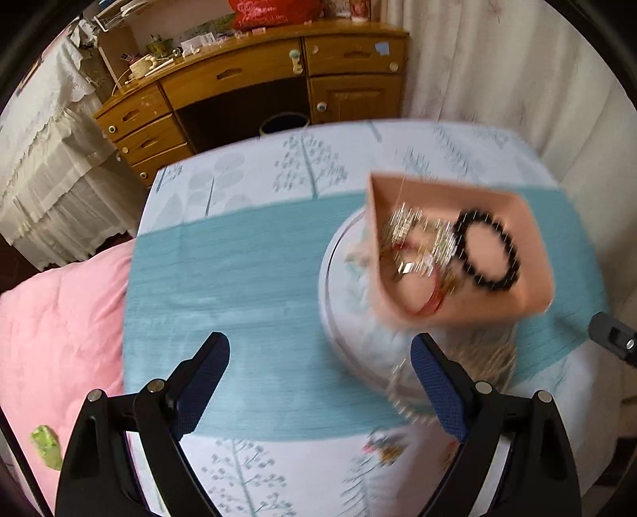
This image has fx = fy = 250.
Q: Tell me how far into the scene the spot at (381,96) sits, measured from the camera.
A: 28 in
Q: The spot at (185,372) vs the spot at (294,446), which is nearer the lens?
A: the spot at (185,372)
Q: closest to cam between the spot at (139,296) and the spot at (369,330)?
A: the spot at (369,330)
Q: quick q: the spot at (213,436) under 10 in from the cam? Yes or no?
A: yes
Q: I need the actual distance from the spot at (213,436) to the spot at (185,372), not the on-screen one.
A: 6 in
